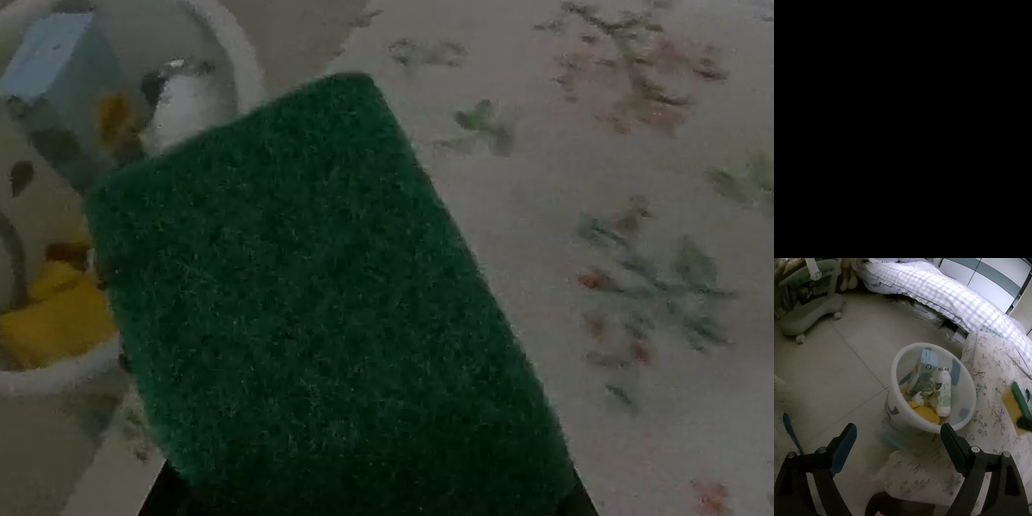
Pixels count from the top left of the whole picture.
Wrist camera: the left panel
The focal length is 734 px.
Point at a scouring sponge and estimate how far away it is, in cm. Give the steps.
Pixel: (321, 354)
Endpoints: (150, 433), (485, 280)
Span in the image = √((485 - 150)² + (433 - 280)²) = 368 px
Actual span ≈ 4.6 cm
Depth = focal length × actual span / span in the image = 734 × 4.6 / 368 = 9.2 cm
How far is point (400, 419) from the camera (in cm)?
8.6
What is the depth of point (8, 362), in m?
0.29
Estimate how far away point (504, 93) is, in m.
0.21
